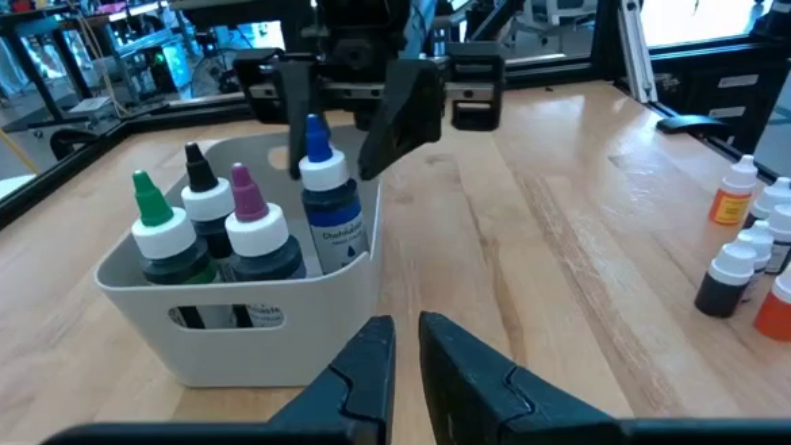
If the blue-tipped bottle at 329,195 were in the middle of the frame, which direction, left or right, would the camera turn to put the green-tipped bottle at 176,264 there instead? -> Left.
Were the green-tipped bottle at 176,264 and the blue-tipped bottle at 329,195 swapped, would the camera then see the green-tipped bottle at 176,264 to the right or left of the blue-tipped bottle at 329,195? -> Right.
